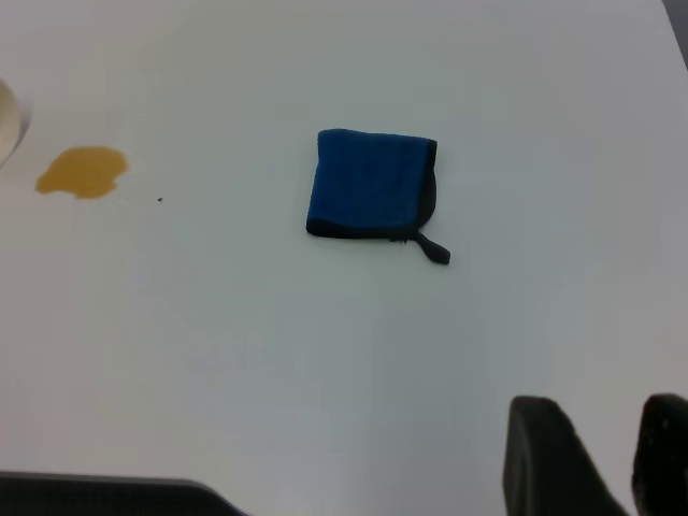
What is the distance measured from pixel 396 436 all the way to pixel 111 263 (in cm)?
27.4

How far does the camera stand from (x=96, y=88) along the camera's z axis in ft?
2.155

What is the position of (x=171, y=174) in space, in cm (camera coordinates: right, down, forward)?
(-15.2, -8.1, 60.0)

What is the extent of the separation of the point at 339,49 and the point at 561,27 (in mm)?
241

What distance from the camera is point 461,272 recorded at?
0.545 m

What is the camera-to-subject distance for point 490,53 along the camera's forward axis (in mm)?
686

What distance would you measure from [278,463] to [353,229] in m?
0.200

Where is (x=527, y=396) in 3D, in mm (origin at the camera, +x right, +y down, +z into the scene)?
(141, 99, 489)

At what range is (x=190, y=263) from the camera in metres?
0.550

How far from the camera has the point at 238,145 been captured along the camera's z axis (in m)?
0.619

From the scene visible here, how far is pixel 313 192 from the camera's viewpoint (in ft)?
1.872

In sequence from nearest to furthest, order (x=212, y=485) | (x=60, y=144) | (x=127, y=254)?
(x=212, y=485) → (x=127, y=254) → (x=60, y=144)

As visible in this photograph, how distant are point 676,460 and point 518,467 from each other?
0.028m

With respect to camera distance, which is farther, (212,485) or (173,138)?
(173,138)

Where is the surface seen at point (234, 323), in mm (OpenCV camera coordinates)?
(-82, 47, 521)

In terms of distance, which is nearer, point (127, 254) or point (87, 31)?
point (127, 254)

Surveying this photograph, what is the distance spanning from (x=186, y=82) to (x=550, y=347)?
431mm

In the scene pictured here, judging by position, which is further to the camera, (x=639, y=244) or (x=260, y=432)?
(x=639, y=244)

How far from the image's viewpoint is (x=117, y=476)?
461 millimetres

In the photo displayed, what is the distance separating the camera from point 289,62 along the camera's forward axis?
0.678 m

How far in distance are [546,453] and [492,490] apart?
382 millimetres

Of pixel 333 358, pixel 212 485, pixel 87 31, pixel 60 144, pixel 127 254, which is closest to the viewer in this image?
pixel 212 485

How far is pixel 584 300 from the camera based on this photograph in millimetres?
531
